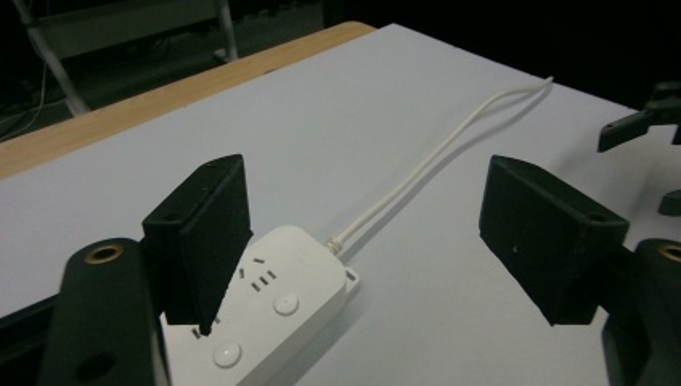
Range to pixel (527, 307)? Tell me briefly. It's 250 mm away.
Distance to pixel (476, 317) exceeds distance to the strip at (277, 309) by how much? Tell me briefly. I'd say 33 mm.
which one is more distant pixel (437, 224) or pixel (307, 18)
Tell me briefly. Pixel (307, 18) lies farther out.
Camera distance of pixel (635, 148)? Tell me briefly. Close to 385 mm.
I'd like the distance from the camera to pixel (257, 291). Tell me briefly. I'd say 221 mm.
